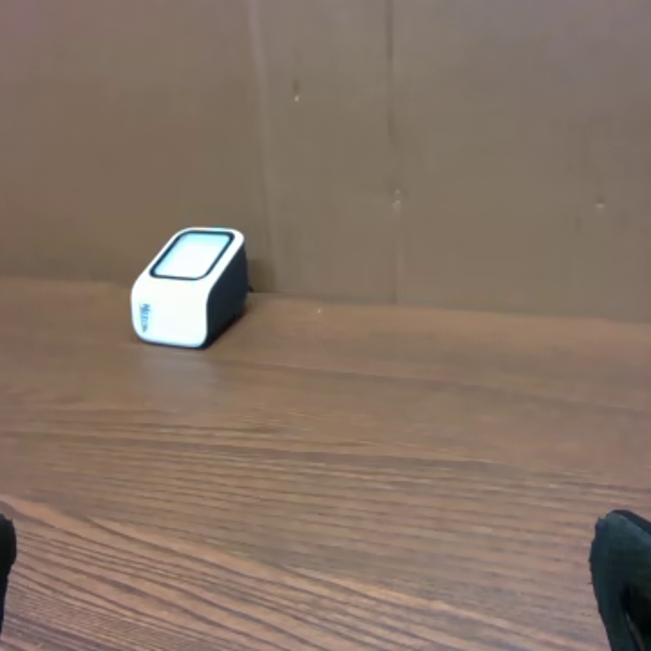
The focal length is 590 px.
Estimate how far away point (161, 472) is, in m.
0.413
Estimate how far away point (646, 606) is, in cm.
8.1
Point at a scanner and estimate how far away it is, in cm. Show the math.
Location: (188, 286)
Edge pixels: (132, 288), (250, 288)
Size in pixels = 250 - 132 = 118 px
Actual size ≈ 12.6 cm
Distance = focal length · actual size / size in pixels = 590 · 12.6 / 118 = 63.0 cm
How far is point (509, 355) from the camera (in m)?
0.531
